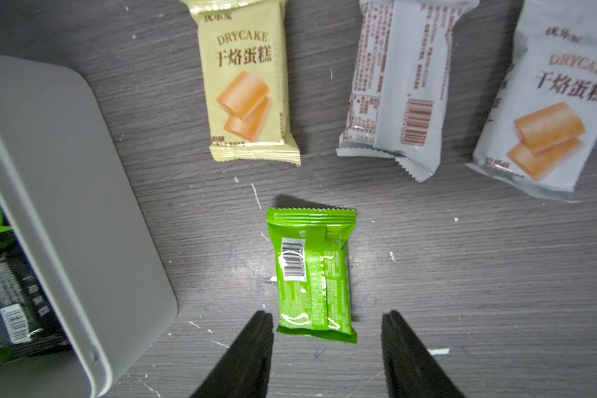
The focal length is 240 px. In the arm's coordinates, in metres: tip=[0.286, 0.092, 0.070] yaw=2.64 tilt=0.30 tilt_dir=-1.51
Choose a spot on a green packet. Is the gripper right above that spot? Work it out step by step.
Green packet: pixel (309, 232)
Spot straight below the gripper: (352, 248)
Offset right in the image ≈ -0.026 m
Offset up in the image ≈ 0.012 m
Image right, in the arm's axes = (cos(yaw), sin(yaw)) = (cos(2.64), sin(2.64)) = (-0.877, 0.481)
Image up, in the arm's axes = (-sin(yaw), cos(yaw)) = (-0.481, -0.877)
Move = offset right × image right + offset up × image up = -0.026 × (-0.877, 0.481) + 0.012 × (-0.481, -0.877) = (0.017, -0.023) m
Goal = tip + move = (0.286, 0.092) + (0.017, -0.023) = (0.303, 0.069) m
Distance to move = √(0.017² + (-0.023)²) = 0.029 m
Lined up (within 0.02 m)? 0.029 ≥ 0.02, so no
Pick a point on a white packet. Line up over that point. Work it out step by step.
White packet: pixel (584, 31)
Spot straight below the gripper: (352, 248)
Offset right in the image ≈ 0.103 m
Offset up in the image ≈ 0.110 m
Image right, in the arm's axes = (cos(yaw), sin(yaw)) = (cos(2.64), sin(2.64)) = (-0.877, 0.481)
Image up, in the arm's axes = (-sin(yaw), cos(yaw)) = (-0.481, -0.877)
Move = offset right × image right + offset up × image up = 0.103 × (-0.877, 0.481) + 0.110 × (-0.481, -0.877) = (-0.143, -0.047) m
Goal = tip + move = (0.286, 0.092) + (-0.143, -0.047) = (0.143, 0.045) m
Distance to move = √((-0.143)² + (-0.047)²) = 0.151 m
Lined up before moving (within 0.02 m)? 0.151 ≥ 0.02, so no
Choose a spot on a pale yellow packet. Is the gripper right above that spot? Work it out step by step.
Pale yellow packet: pixel (237, 13)
Spot straight below the gripper: (352, 248)
Offset right in the image ≈ -0.059 m
Offset up in the image ≈ 0.122 m
Image right, in the arm's axes = (cos(yaw), sin(yaw)) = (cos(2.64), sin(2.64)) = (-0.877, 0.481)
Image up, in the arm's axes = (-sin(yaw), cos(yaw)) = (-0.481, -0.877)
Move = offset right × image right + offset up × image up = -0.059 × (-0.877, 0.481) + 0.122 × (-0.481, -0.877) = (-0.007, -0.135) m
Goal = tip + move = (0.286, 0.092) + (-0.007, -0.135) = (0.279, -0.043) m
Distance to move = √((-0.007)² + (-0.135)²) = 0.135 m
Lined up (within 0.02 m)? 0.135 ≥ 0.02, so no
